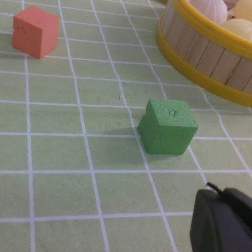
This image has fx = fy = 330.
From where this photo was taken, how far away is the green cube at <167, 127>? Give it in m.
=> 0.270
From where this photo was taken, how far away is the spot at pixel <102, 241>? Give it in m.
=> 0.214
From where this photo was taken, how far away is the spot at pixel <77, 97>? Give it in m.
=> 0.312
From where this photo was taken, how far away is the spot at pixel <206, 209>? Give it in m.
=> 0.105
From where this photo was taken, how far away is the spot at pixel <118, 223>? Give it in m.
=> 0.227
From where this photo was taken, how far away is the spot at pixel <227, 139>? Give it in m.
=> 0.331
